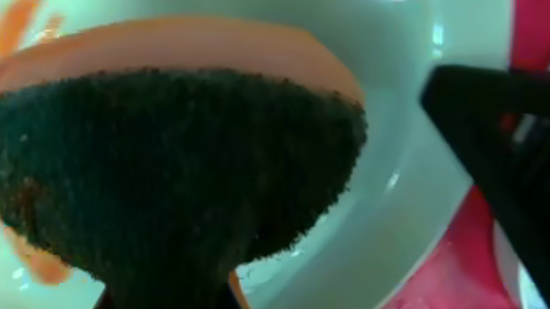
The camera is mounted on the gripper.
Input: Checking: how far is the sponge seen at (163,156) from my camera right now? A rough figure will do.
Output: 7 cm
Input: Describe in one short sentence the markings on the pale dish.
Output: The pale dish has orange smears on it.
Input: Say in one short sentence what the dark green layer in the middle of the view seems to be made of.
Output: It seems to be made of coarse, fibrous scouring material.
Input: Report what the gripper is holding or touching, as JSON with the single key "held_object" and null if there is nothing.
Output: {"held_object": "sponge"}
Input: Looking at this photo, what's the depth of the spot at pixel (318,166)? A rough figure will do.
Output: 8 cm
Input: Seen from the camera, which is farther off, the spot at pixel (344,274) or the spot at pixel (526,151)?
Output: the spot at pixel (344,274)
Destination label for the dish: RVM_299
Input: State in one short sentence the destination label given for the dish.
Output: The destination label for the dish is RVM_299.
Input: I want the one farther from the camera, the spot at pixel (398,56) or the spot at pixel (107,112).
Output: the spot at pixel (398,56)
